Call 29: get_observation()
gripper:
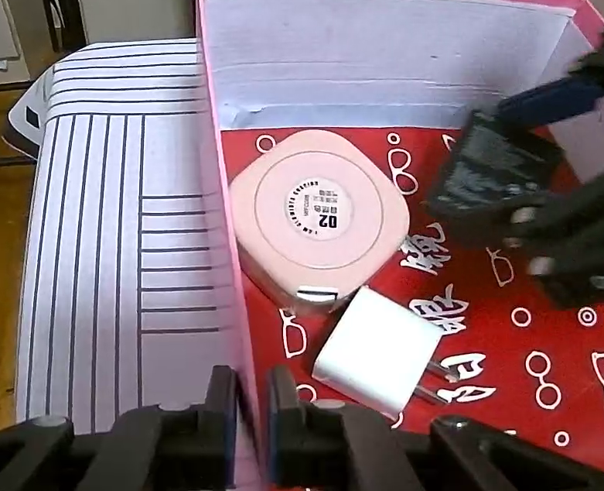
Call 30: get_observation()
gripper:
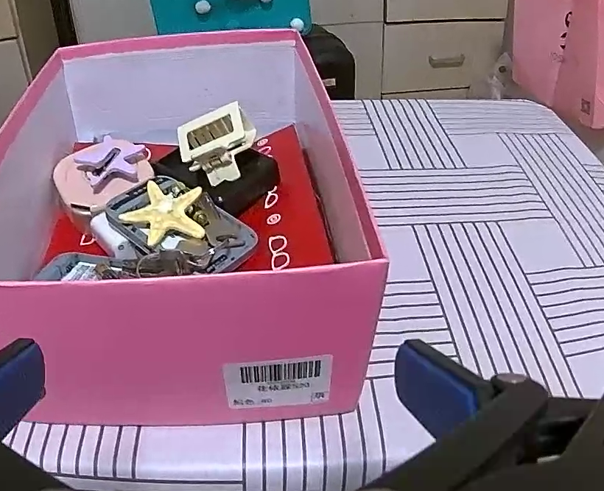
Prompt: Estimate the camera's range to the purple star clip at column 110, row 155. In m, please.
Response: ~0.388 m

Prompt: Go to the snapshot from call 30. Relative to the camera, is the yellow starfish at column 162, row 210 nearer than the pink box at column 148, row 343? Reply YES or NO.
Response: NO

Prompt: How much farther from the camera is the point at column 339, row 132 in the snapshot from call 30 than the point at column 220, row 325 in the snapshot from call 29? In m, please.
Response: 0.040 m

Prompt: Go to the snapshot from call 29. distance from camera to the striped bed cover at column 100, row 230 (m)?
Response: ~0.281 m

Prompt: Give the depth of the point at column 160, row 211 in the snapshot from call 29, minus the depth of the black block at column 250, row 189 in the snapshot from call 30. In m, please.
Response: -0.095 m

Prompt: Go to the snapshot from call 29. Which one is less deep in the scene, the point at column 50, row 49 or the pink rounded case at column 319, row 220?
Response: the pink rounded case at column 319, row 220

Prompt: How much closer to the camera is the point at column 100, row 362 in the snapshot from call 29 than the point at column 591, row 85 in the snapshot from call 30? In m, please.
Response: 0.648 m

